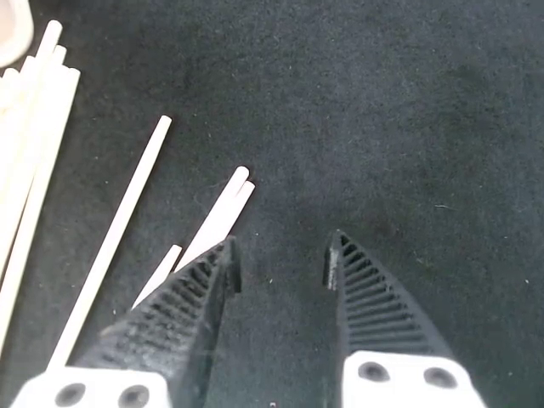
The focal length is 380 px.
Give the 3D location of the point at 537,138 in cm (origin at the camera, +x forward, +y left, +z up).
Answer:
(16.7, -11.7, 2.6)

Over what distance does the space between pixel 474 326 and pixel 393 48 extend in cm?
12.5

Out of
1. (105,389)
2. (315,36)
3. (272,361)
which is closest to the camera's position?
(105,389)

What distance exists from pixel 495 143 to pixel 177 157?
0.138 meters

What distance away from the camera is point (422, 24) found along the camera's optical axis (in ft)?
0.588

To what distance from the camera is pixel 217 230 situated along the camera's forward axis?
6.40 inches

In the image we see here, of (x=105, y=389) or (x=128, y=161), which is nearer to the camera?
(x=105, y=389)

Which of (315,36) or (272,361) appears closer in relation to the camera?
(272,361)

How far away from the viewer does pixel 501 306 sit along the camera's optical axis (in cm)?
15.5

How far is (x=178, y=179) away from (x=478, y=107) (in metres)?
0.135

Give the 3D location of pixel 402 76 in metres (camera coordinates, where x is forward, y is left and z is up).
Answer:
(0.174, -0.061, 0.055)

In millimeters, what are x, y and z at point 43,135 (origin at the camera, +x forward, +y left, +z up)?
(169, 97, 28)

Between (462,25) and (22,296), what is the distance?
22.7 centimetres

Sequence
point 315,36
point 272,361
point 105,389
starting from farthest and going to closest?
point 315,36 → point 272,361 → point 105,389

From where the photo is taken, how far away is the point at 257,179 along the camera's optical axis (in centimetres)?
16.8

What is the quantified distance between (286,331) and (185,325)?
75 millimetres

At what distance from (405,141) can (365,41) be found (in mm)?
51

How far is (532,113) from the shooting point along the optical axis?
169 millimetres

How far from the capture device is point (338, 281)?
0.106 meters

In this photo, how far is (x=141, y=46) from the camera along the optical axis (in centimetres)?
18.0

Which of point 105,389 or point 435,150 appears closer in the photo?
point 105,389

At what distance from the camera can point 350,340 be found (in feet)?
0.282

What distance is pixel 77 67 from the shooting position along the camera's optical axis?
0.179 metres
